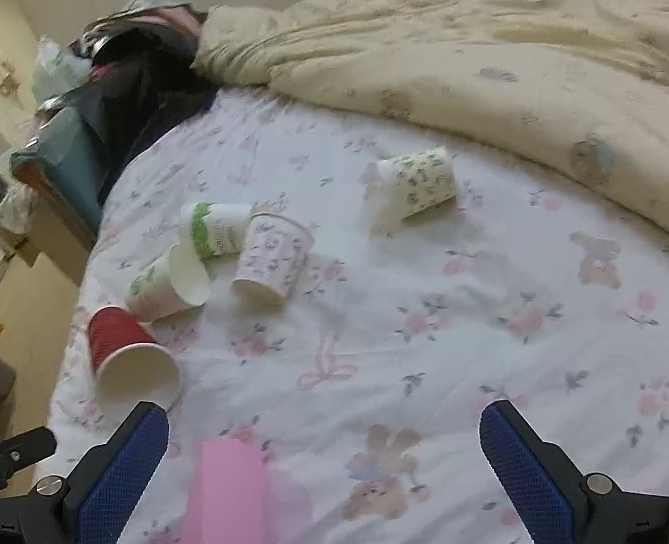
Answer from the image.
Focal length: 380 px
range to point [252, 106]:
718 mm
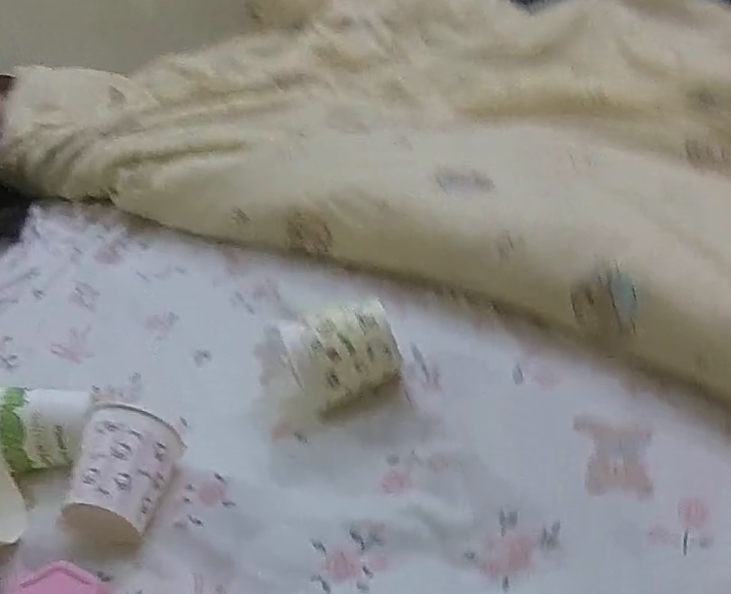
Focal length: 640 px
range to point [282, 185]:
618 mm
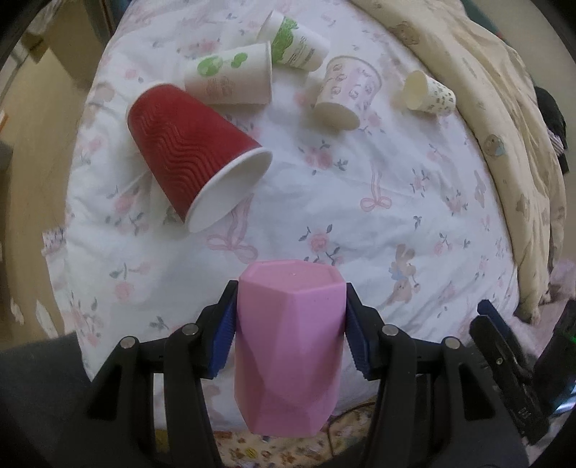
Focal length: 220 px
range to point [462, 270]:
272 mm
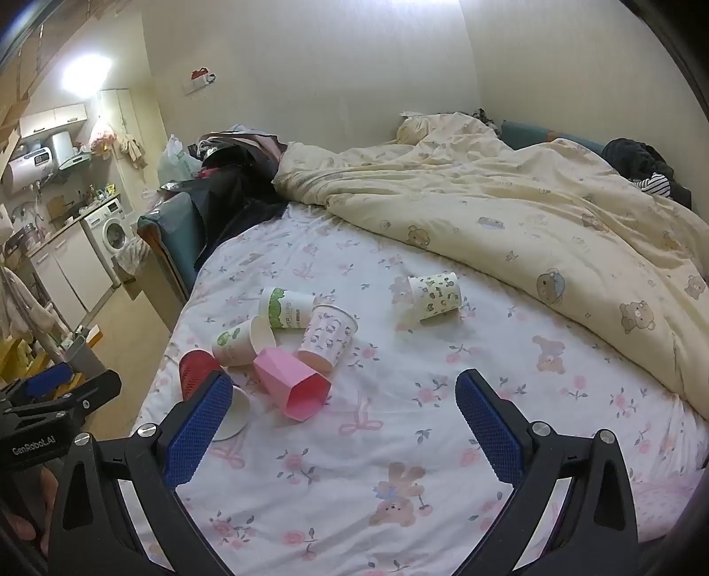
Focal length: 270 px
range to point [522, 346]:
309 mm
